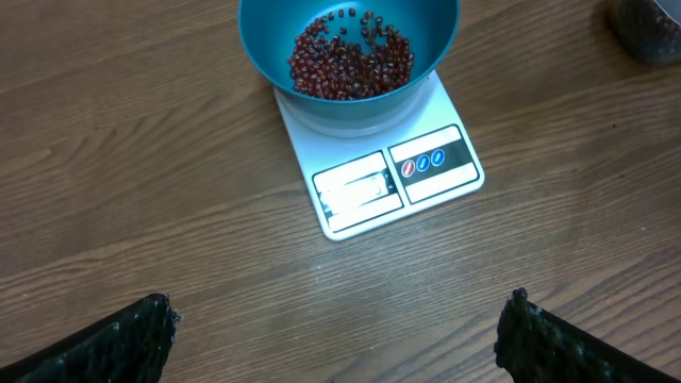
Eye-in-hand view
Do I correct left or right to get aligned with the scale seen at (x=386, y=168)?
right

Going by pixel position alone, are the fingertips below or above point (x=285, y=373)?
above

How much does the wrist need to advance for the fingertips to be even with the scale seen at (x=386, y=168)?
0.215 meters

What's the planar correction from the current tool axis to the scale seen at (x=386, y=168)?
right 0.040 meters, down 0.044 meters

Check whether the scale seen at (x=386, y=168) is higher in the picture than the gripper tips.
yes

